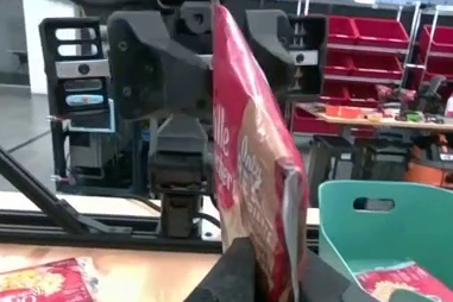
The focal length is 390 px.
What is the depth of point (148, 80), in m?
0.218
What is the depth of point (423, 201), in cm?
50.8
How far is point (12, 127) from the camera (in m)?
3.980
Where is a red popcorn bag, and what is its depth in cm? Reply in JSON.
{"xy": [10, 299], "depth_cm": 39.9}
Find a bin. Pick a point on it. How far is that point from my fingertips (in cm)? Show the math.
Where the fingertips would meet: at (256, 251), depth ≈ 10.9 cm
Bin: at (382, 33), depth ≈ 366.8 cm
Ahead = object depth - fingertip depth = 366.8 - 10.9 = 355.9 cm
Right of the fingertips ≈ 155.2 cm
Down from the fingertips ≈ -148.2 cm
Total distance = √(ahead² + right² + down²) = √(355.9² + 155.2² + (-148.2)²) = 415.6 cm
